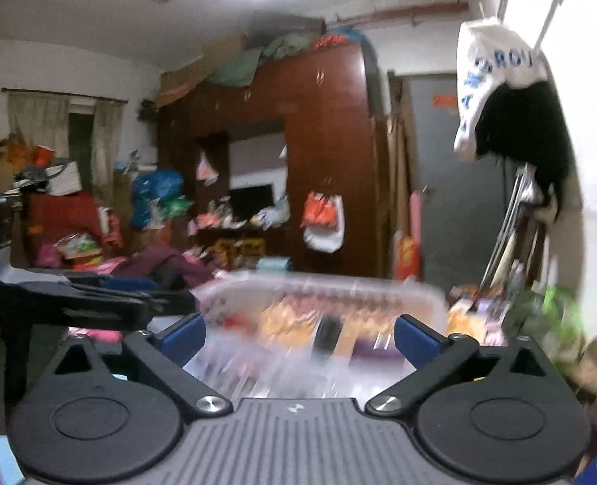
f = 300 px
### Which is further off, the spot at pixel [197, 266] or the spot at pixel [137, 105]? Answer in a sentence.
Comparing the spot at pixel [197, 266] with the spot at pixel [137, 105], the object at greater depth is the spot at pixel [137, 105].

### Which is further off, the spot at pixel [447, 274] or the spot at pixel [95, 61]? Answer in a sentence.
Comparing the spot at pixel [447, 274] with the spot at pixel [95, 61], the object at greater depth is the spot at pixel [95, 61].

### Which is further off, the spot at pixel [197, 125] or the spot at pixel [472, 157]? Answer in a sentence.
Comparing the spot at pixel [197, 125] with the spot at pixel [472, 157], the object at greater depth is the spot at pixel [197, 125].

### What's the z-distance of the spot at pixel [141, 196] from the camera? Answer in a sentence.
The spot at pixel [141, 196] has a depth from the camera of 9.9 ft.

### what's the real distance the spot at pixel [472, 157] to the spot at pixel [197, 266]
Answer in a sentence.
Going straight from the spot at pixel [472, 157] to the spot at pixel [197, 266] covers 4.0 ft.

